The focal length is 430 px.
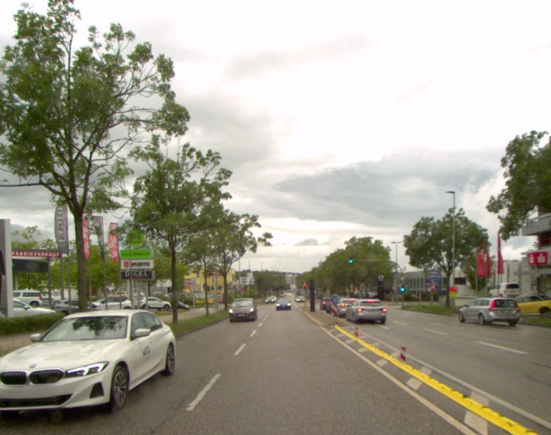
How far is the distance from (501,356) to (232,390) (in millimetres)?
7935

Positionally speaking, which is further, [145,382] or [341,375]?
[341,375]

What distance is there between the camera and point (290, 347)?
13.8 metres

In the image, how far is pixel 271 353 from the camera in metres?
12.5

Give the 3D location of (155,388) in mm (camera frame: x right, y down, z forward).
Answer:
(-2350, 3316, 7827)

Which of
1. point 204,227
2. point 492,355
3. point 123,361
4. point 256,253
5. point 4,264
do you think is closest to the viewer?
point 123,361

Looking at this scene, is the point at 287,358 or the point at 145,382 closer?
the point at 145,382

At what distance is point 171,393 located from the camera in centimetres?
733

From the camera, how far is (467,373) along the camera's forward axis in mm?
8613

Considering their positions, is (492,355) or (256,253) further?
(256,253)

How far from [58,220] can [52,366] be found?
19.5 m

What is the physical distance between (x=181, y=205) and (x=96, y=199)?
692 centimetres

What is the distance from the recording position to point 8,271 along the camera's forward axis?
63.0ft

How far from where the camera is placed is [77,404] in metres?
5.11

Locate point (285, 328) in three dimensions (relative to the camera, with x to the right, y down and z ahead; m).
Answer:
(0.53, 5.84, 21.71)

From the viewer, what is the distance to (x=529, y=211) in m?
24.9

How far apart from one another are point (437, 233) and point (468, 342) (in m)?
28.4

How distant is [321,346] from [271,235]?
992 inches

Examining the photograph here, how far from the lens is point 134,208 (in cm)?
2056

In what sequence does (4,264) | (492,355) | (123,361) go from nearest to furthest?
(123,361) → (492,355) → (4,264)

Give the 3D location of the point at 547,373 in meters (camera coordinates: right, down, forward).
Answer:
(5.86, 3.33, 8.60)

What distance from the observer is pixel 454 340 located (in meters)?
15.1

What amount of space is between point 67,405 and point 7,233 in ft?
56.3
